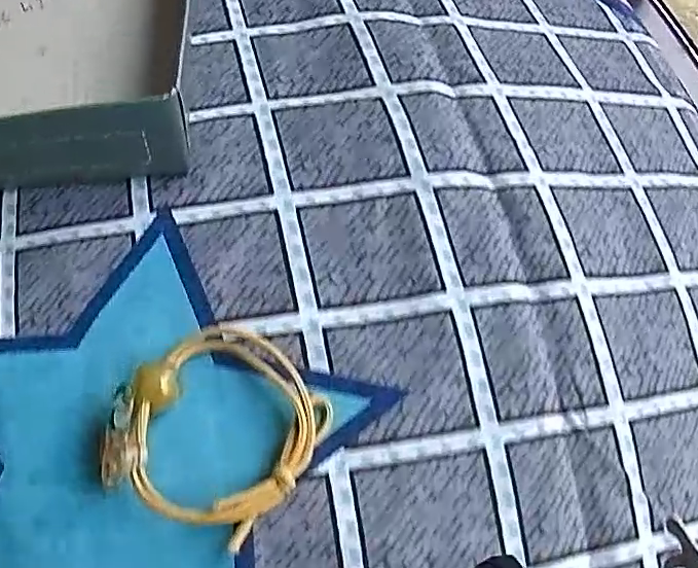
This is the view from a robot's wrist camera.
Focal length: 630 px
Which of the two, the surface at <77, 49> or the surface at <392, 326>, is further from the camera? The surface at <77, 49>
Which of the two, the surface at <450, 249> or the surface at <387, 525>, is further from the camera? The surface at <450, 249>
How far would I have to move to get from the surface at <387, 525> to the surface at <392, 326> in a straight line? ~5.4 cm
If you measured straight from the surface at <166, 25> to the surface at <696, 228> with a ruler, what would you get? ~20.7 cm
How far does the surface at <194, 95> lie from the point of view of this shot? ~20.8 cm
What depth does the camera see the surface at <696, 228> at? ~21.0 cm
